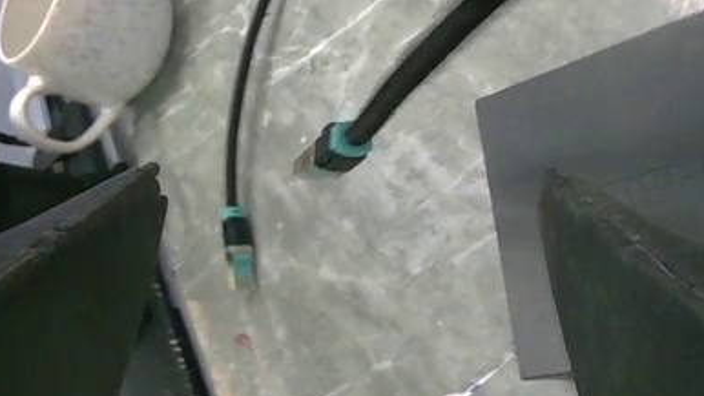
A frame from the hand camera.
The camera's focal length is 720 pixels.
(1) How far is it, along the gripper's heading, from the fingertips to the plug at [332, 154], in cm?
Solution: That'd be 3.4 centimeters.
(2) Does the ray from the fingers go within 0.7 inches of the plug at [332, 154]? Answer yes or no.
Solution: No
